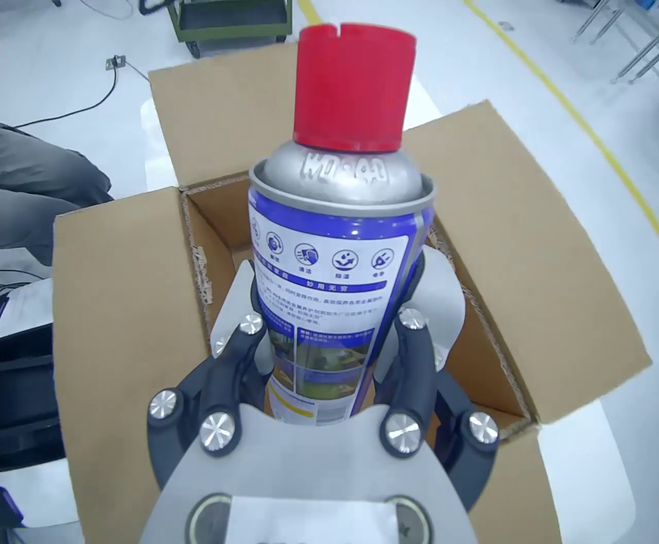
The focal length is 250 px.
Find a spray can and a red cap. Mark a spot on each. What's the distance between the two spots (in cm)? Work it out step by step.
Spray can: at (342, 212), depth ≈ 6.4 cm
Red cap: at (356, 72), depth ≈ 6.0 cm
Gap in the image plane ≈ 3.5 cm
Depth gap = 6.4 - 6.0 = 0.4 cm
Distance = √(gap in the image plane² + depth gap²) = √(3.5² + 0.4²) = 3.5 cm
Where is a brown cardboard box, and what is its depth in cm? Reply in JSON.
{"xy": [548, 335], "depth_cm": 19.3}
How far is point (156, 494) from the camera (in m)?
0.160
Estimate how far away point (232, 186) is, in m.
0.259
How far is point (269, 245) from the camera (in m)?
0.076
